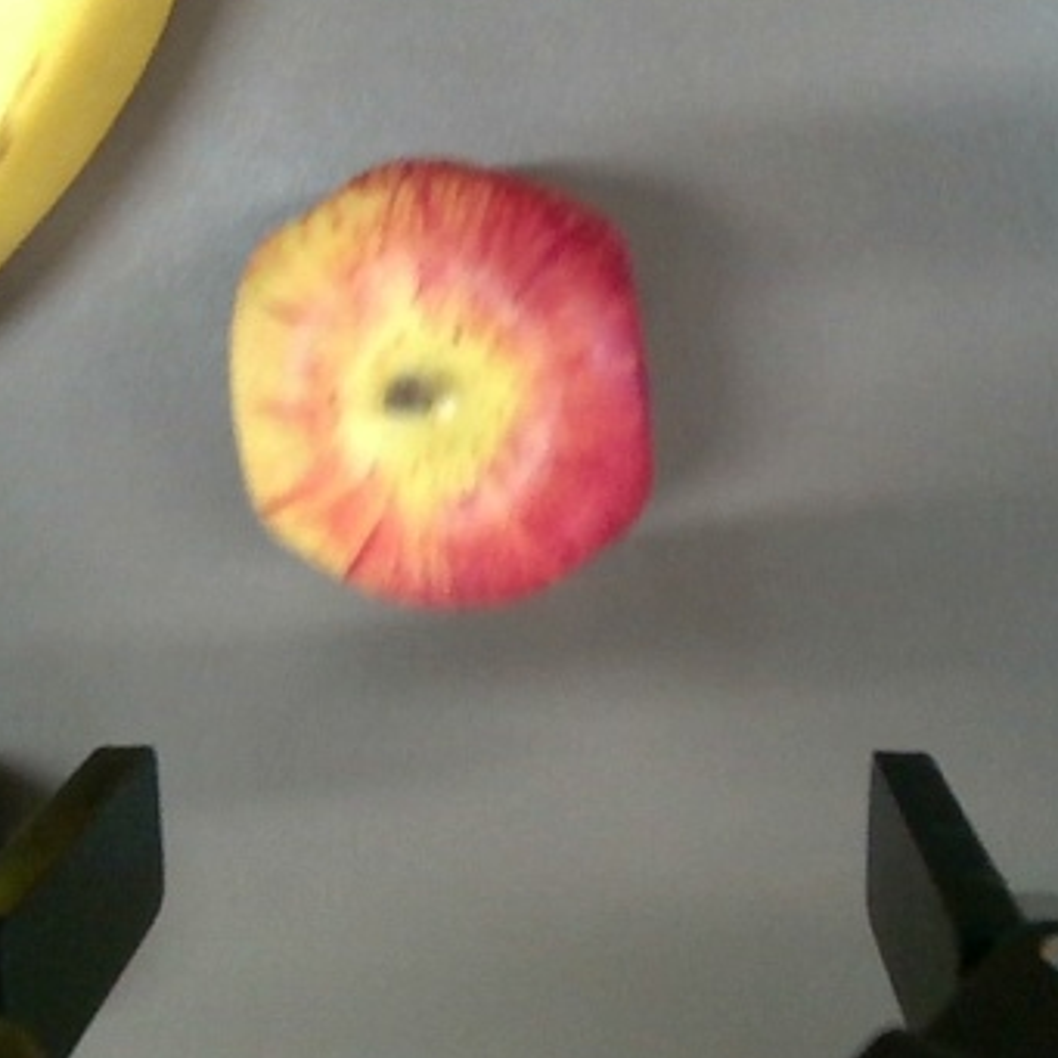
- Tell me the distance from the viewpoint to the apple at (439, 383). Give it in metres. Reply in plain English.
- Looking through the camera, the apple at (439, 383) is about 0.169 m away.
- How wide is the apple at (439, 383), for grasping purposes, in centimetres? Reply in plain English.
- The breadth of the apple at (439, 383) is about 5.9 cm.
